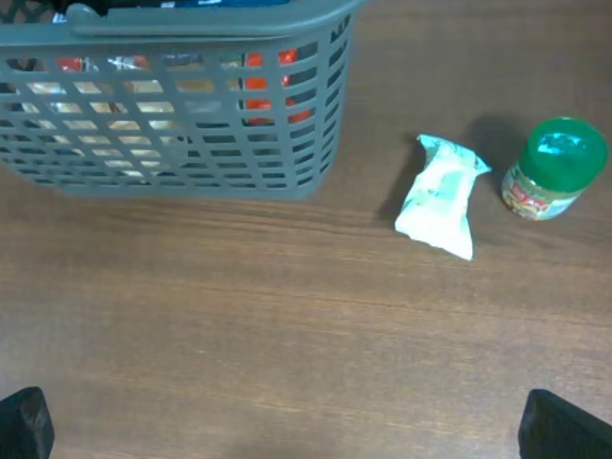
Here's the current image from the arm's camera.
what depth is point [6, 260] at About 51.1 centimeters
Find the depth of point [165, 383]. About 44.4 centimeters
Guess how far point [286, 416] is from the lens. About 42.5 centimeters
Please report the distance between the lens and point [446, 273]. About 46.9 centimeters
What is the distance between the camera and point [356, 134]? About 54.6 centimeters
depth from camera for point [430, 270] About 47.2 centimeters
